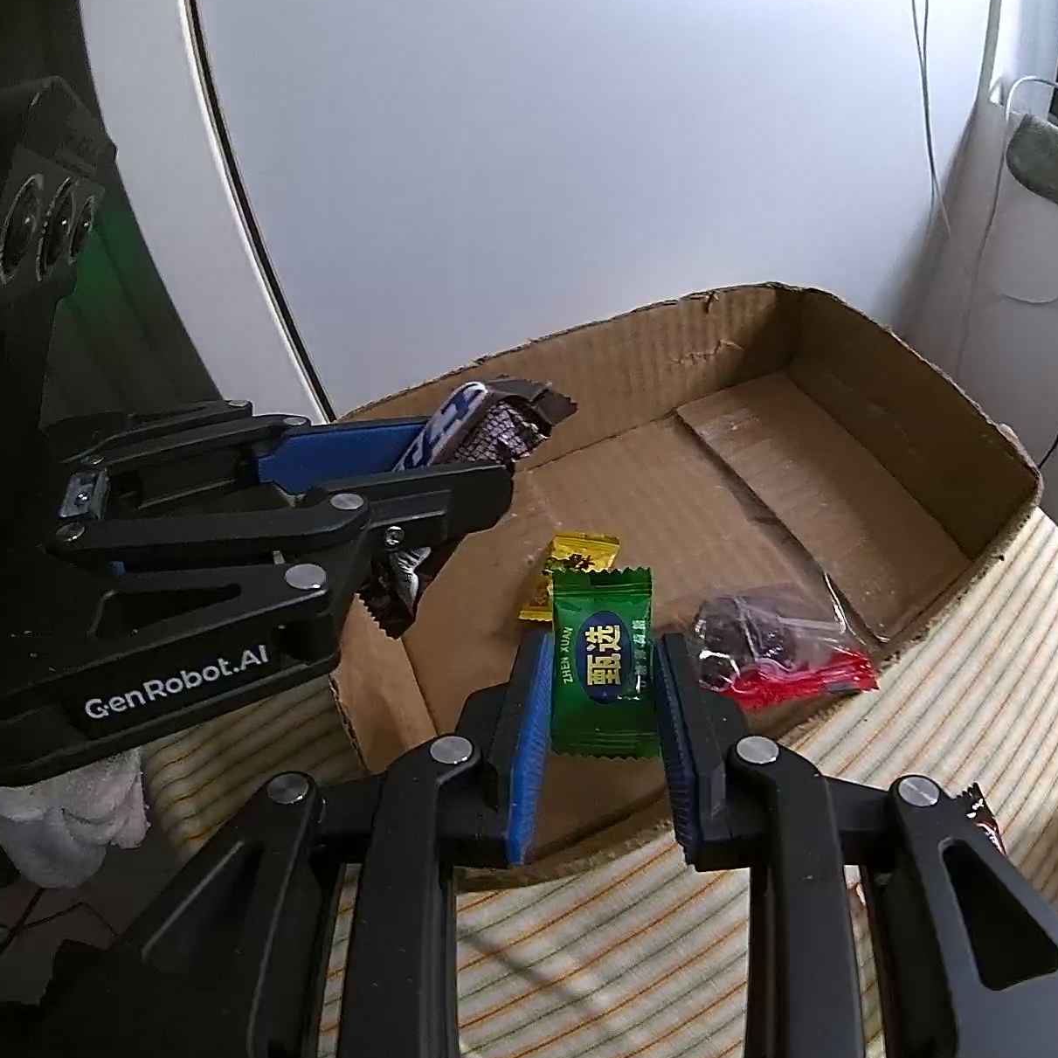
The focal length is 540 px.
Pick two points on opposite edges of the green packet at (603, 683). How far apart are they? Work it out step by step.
Actual size ≈ 4.6 cm
Edges: (601, 571), (605, 756)
Size in the image = √((605 − 601)² + (756 − 571)²) = 185 px
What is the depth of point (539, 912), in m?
0.14
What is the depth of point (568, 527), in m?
0.23
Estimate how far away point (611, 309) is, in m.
0.30
